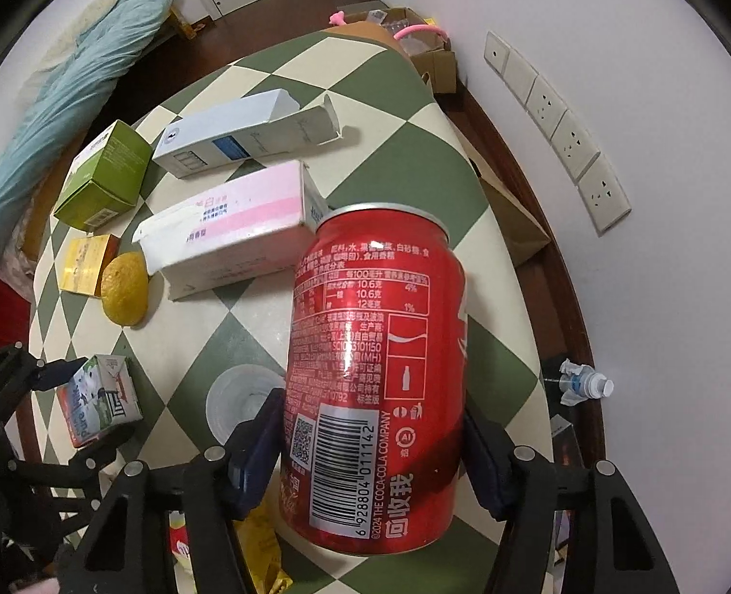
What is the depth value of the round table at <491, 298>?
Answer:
137 mm
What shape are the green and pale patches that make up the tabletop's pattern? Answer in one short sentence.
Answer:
The patches are diamond-shaped.
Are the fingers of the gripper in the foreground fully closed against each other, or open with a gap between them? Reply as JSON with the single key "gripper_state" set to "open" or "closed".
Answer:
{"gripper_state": "open"}
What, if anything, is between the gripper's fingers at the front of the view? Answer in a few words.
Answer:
A red soda can
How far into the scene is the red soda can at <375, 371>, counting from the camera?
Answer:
78 mm
